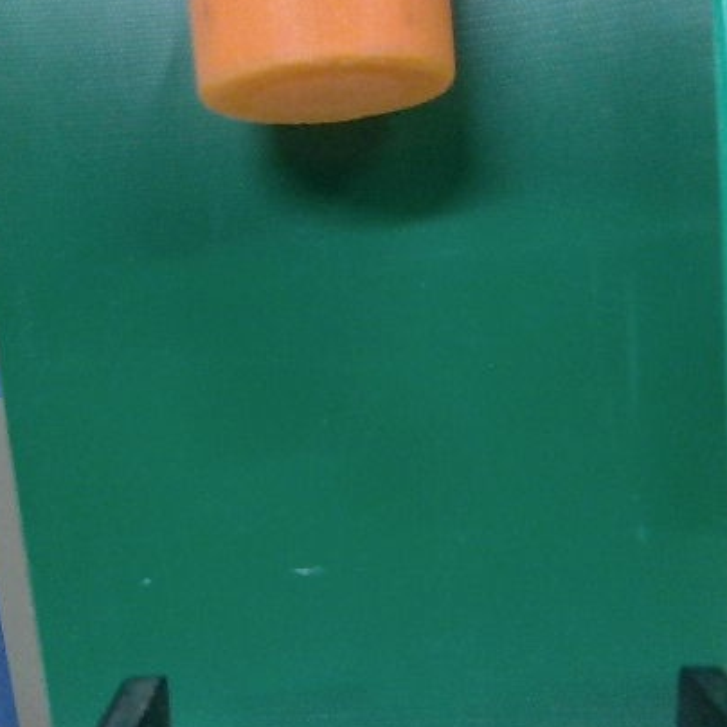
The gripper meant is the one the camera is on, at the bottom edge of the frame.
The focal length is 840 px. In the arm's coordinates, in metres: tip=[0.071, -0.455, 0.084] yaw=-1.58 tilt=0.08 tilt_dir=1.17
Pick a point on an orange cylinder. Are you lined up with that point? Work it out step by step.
Orange cylinder: at (303, 40)
Spot straight below the gripper: (418, 656)
Error right in the picture ~ -0.014 m
Error up in the picture ~ 0.113 m
Picture right, in the arm's axes = (cos(yaw), sin(yaw)) = (cos(-1.58), sin(-1.58)) = (-0.009, -1.000)
Picture up, in the arm's axes = (-sin(yaw), cos(yaw)) = (1.000, -0.009)
Move = error right * picture right + error up * picture up = -0.014 * (-0.009, -1.000) + 0.113 * (1.000, -0.009) = (0.113, 0.013) m
New position = tip + move = (0.071, -0.455) + (0.113, 0.013) = (0.184, -0.442) m
Distance to move = sqrt(0.113**2 + 0.013**2) = 0.114 m
Lined up (within 0.02 m)? 0.114 >= 0.02, so no
